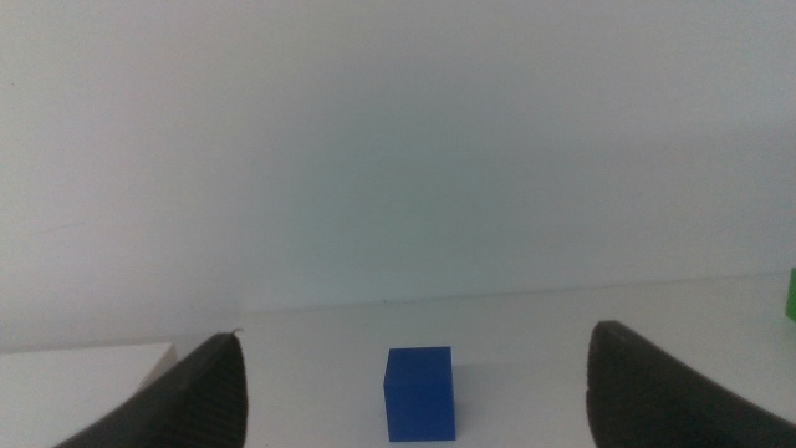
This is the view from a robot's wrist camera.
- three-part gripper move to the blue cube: Right by 1.2 centimeters, then down by 19.0 centimeters, then forward by 24.1 centimeters.
